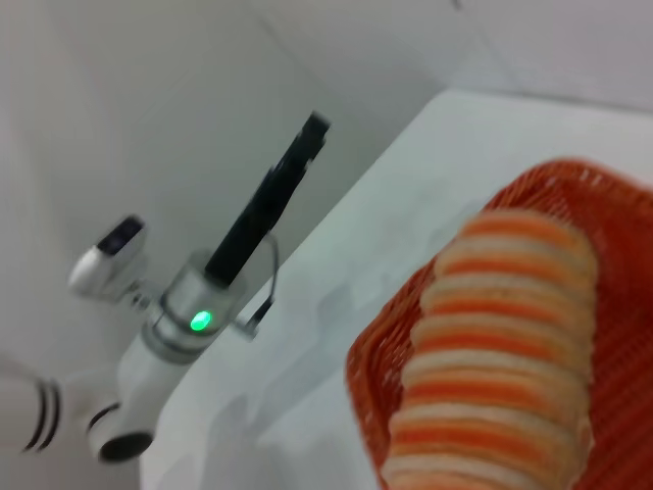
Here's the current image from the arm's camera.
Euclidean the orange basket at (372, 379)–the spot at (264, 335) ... 31.6 centimeters
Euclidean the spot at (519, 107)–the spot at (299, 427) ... 37.6 centimeters
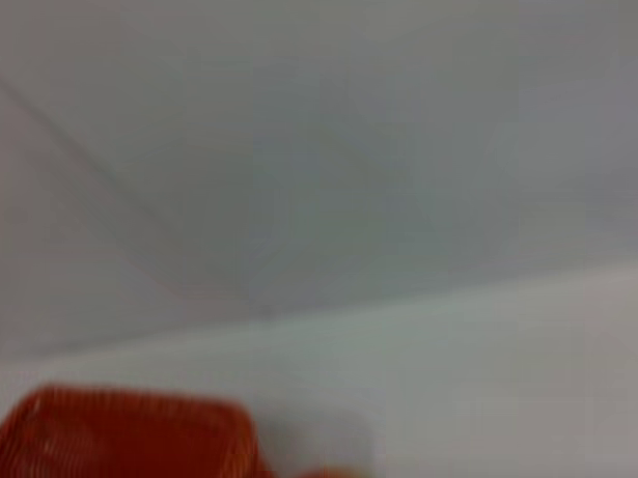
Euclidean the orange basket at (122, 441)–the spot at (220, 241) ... 17.0 centimeters
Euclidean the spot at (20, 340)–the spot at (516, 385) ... 54.6 centimeters
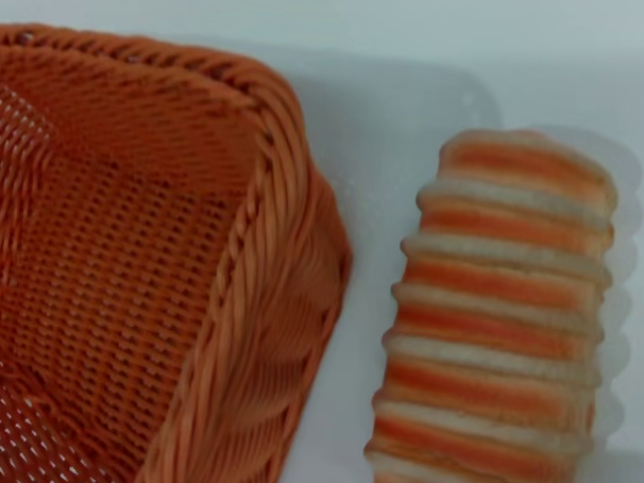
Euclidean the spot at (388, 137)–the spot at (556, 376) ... 13.5 centimeters
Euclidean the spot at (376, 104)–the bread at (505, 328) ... 13.4 centimeters
